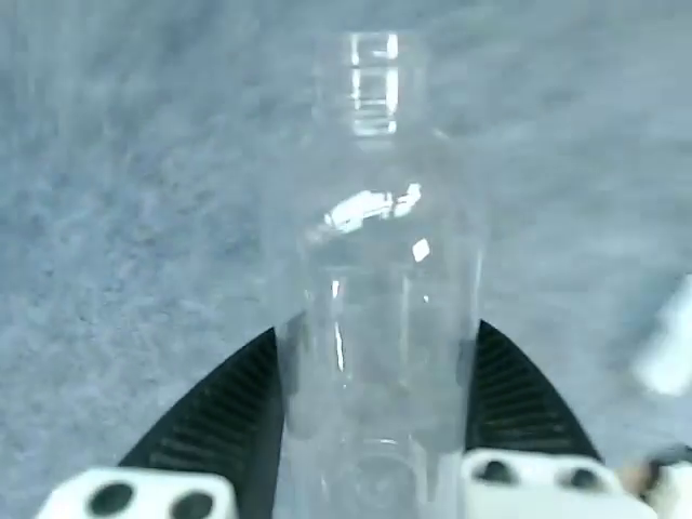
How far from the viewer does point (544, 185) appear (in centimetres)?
14.2

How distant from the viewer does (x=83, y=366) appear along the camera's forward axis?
17.6 cm

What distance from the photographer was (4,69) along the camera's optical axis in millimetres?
126

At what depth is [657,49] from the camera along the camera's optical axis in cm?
12.3

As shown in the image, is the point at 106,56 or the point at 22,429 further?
the point at 22,429

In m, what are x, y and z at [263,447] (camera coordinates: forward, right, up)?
(0.090, -0.015, -0.035)

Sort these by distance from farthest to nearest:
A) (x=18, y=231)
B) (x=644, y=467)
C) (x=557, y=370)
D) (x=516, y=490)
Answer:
(x=644, y=467), (x=557, y=370), (x=18, y=231), (x=516, y=490)

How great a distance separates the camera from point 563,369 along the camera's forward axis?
6.89 inches

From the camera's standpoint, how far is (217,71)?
0.126 m

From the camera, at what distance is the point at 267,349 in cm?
11.8

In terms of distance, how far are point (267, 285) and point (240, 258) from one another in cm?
1.2

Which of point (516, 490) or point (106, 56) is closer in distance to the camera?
point (516, 490)

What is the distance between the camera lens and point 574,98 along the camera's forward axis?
0.425ft

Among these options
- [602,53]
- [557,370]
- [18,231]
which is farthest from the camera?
[557,370]

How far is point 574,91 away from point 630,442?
0.142 meters

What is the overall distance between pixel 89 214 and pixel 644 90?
0.159m

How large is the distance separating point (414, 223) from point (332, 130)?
0.114 feet

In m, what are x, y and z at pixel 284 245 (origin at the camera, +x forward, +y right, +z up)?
(0.147, -0.018, 0.004)

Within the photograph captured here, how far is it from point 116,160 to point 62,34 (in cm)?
3.3

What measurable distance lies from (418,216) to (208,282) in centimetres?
7.1

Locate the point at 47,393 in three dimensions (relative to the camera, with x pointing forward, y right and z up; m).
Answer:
(0.182, -0.111, -0.050)

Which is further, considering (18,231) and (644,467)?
(644,467)

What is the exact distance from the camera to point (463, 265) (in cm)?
14.8
